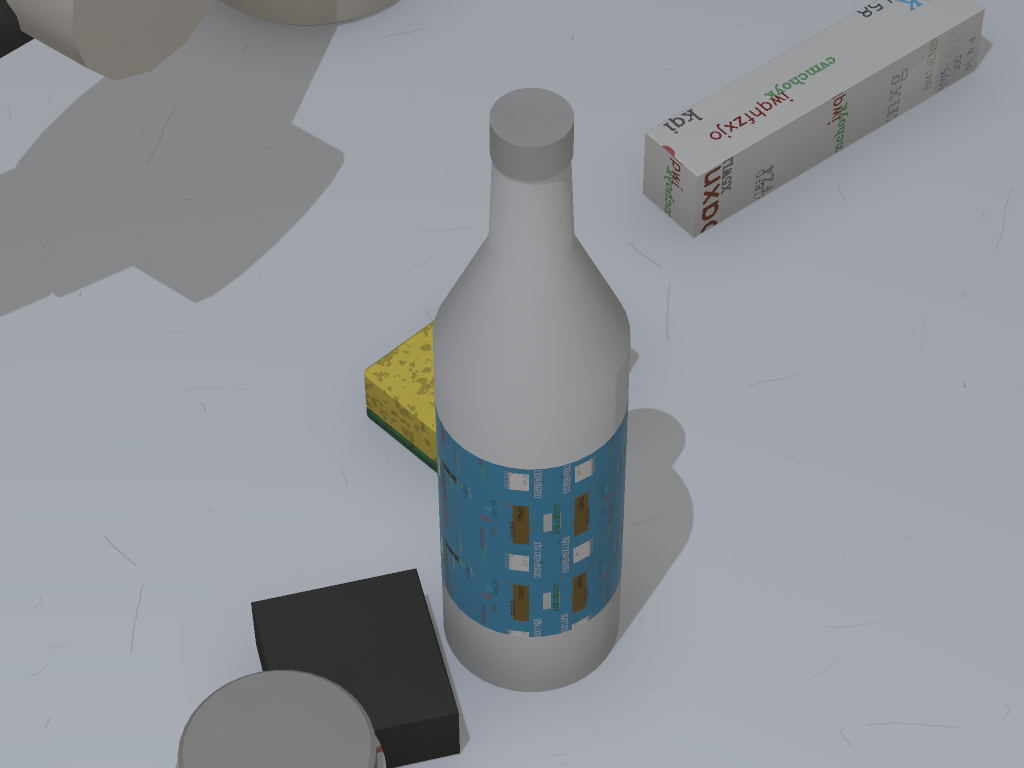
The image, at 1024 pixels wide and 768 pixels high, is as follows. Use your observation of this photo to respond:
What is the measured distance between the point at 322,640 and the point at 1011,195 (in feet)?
1.421

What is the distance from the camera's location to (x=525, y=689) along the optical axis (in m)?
1.230

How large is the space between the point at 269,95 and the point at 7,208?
5.76 inches

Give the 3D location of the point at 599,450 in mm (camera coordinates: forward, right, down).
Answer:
(1125, 34, 26)

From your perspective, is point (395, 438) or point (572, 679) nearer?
point (572, 679)

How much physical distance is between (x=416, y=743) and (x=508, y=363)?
19.6 centimetres

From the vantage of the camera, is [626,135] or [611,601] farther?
[626,135]

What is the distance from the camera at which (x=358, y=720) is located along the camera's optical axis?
1106 millimetres

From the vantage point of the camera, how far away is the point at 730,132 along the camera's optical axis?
54.64 inches

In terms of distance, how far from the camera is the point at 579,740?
47.83 inches

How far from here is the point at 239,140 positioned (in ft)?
4.748

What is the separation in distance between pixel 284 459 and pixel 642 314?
0.186m

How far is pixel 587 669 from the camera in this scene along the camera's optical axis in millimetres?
1233

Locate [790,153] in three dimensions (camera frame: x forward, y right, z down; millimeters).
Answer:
(1411, 135, -112)

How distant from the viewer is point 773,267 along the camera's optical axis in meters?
1.389

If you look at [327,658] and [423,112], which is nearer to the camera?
[327,658]

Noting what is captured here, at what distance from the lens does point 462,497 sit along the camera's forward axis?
3.769ft
